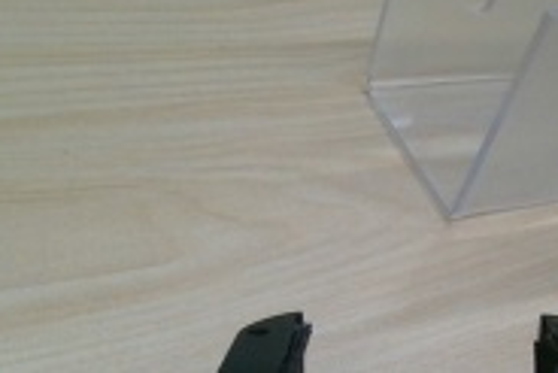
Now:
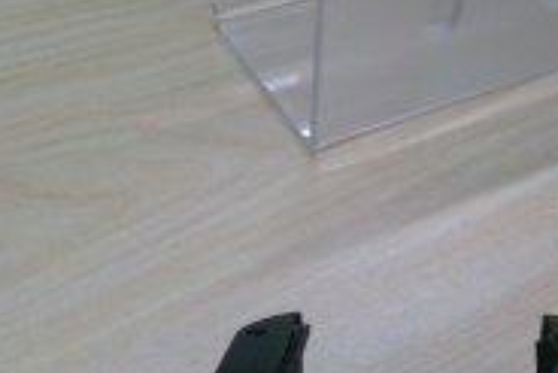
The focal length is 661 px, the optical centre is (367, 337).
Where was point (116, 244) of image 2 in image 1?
[279, 269]
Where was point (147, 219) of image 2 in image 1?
[306, 253]
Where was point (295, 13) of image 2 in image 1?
[435, 94]
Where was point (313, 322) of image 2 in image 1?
[449, 371]
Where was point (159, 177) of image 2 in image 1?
[316, 217]
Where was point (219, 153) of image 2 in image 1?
[369, 205]
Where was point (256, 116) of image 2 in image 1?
[400, 178]
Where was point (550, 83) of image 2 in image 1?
out of view
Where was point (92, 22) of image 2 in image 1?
[259, 69]
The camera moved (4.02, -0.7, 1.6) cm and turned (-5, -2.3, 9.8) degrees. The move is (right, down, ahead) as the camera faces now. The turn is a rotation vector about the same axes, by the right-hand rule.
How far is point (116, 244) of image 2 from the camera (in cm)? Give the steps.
Same point in image 1: (279, 269)
Lens distortion: small
With the camera's turn undone = (279, 269) rotated by (5, 2.3, -9.8) degrees = (290, 225)
Disparity in x = 290 − 116 = 174 px
Pixels from centre = 290 − 367 = -77 px
Depth = (focal length × move right − pixels from centre × move ahead) / disparity = (661 × 4.02 − (-77) × 1.6) / 174 = (2657.22 − (-123.2)) / 174 = 2780.42 / 174 = 16.0 cm
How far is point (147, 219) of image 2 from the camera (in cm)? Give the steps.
Same point in image 1: (306, 253)
Lens distortion: small
With the camera's turn undone = (306, 253) rotated by (5, 2.3, -9.8) degrees = (313, 204)
Disparity in x = 313 − 147 = 166 px
Pixels from centre = 313 − 367 = -54 px
Depth = (focal length × move right − pixels from centre × move ahead) / disparity = (661 × 4.02 − (-54) × 1.6) / 166 = (2657.22 − (-86.4)) / 166 = 2743.62 / 166 = 16.5 cm
